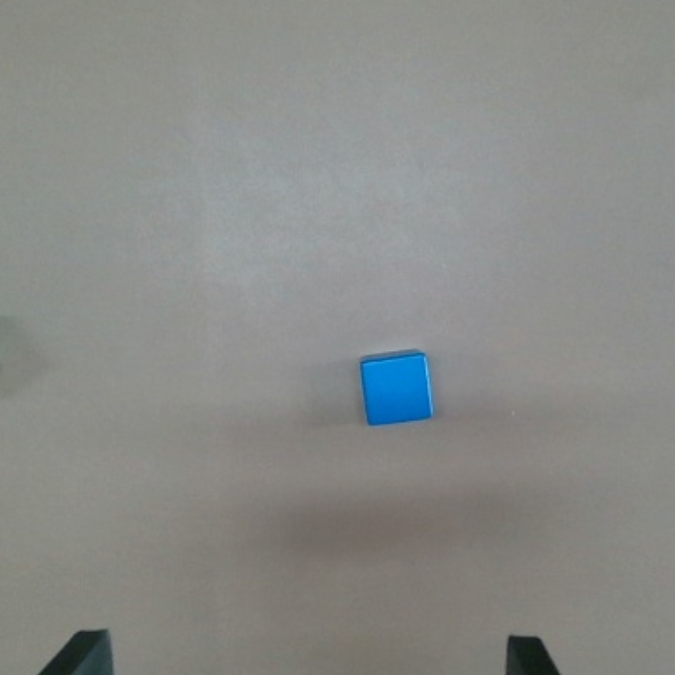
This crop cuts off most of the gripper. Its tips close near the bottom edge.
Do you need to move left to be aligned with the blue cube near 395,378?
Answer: No.
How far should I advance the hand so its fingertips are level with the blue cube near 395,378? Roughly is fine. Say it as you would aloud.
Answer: Three hundred forty-nine millimetres.
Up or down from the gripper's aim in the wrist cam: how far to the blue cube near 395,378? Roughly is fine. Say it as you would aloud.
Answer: Forty-one millimetres up.
